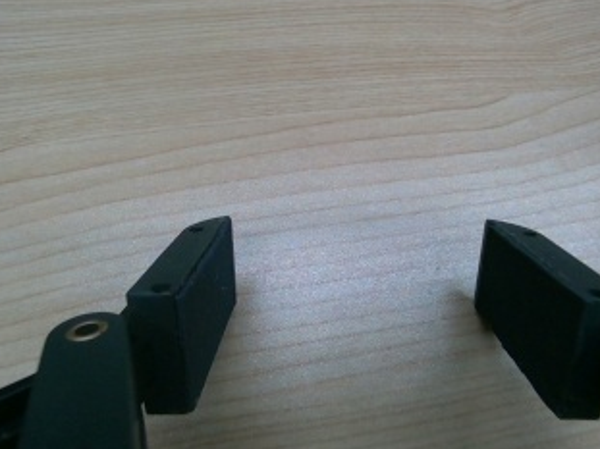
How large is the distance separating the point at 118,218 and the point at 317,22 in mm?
107

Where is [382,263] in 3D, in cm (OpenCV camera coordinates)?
(2.3, 1.0, 11.3)

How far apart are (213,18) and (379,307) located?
0.133 m

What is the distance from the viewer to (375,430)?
0.305ft

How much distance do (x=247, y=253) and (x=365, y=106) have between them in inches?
2.59

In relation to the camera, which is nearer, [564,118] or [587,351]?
[587,351]

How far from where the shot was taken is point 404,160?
0.426 feet

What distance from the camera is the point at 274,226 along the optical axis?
0.120m

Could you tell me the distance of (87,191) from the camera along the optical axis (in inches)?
5.05

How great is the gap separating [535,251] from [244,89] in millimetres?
109

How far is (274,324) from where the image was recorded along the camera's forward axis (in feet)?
0.348

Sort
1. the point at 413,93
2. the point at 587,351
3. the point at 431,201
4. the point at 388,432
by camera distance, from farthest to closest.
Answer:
the point at 413,93 > the point at 431,201 > the point at 388,432 > the point at 587,351

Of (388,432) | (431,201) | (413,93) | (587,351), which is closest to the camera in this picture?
(587,351)

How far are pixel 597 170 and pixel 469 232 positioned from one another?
0.049 m

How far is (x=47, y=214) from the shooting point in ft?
0.409

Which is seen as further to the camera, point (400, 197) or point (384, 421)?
point (400, 197)

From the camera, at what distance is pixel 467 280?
11.0 cm

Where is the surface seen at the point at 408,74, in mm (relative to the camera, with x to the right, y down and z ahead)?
(39, -54, 149)

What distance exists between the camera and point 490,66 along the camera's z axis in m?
0.150

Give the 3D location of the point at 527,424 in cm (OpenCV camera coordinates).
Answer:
(5.2, 4.5, 9.2)

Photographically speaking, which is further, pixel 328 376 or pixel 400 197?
pixel 400 197

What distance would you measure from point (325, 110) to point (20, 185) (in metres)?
0.098

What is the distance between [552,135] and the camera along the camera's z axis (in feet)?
0.436
